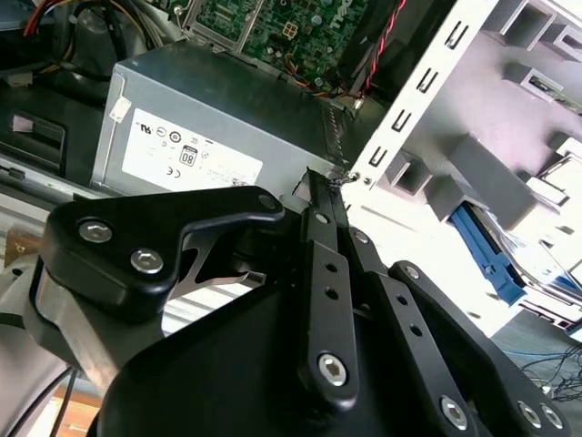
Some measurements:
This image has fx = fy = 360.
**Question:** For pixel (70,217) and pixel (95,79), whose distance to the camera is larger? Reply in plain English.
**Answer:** Pixel (95,79), by depth.

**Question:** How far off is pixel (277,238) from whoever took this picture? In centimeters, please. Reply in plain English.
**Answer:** 11.2 cm, roughly.

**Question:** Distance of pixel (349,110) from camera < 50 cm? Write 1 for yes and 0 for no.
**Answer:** 1

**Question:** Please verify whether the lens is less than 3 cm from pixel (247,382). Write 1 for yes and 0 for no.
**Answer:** 0

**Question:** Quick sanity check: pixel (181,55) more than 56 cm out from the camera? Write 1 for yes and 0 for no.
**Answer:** 0

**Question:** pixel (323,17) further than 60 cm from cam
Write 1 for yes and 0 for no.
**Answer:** 0

